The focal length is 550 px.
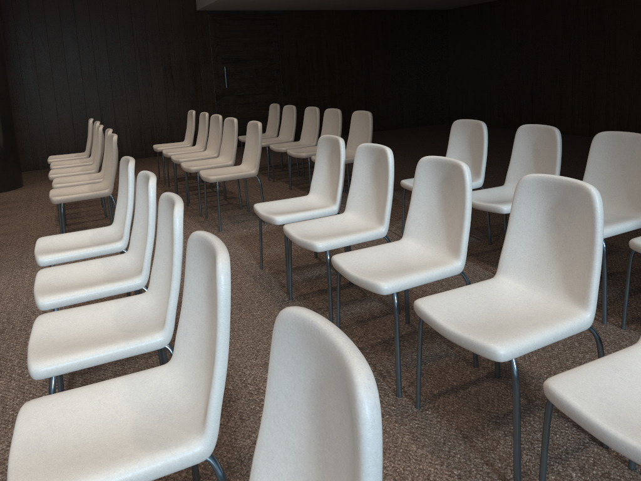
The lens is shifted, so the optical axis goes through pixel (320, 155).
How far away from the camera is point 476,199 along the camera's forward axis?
3.49 meters

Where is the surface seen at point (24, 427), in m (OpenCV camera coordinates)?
(-0.76, 0.69, 1.40)

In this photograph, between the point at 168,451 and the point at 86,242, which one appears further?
the point at 86,242

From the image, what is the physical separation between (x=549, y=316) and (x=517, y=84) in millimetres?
9155

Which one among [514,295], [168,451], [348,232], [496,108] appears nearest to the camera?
[168,451]

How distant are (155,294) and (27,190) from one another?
19.0 ft

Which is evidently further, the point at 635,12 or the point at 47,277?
the point at 635,12

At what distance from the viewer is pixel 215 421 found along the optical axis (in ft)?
4.26

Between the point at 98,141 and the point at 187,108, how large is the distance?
4306 millimetres

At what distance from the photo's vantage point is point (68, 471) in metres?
1.23

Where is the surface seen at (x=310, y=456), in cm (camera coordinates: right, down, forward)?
(-2, 55, 100)

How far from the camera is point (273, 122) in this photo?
25.4 ft

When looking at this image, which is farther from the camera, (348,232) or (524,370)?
(348,232)

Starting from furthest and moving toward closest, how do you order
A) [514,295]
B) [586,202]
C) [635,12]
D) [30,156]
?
[30,156] → [635,12] → [514,295] → [586,202]

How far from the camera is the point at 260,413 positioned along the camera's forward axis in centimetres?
217

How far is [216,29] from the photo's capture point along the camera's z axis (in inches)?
383

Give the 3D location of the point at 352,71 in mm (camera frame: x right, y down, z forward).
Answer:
(646, -1696, 10999)

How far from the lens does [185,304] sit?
1628 mm

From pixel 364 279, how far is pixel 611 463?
104cm

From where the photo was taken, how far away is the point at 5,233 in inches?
199

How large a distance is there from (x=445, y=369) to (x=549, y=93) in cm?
831

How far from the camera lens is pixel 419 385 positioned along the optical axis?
212 centimetres

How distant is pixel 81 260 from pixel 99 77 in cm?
551
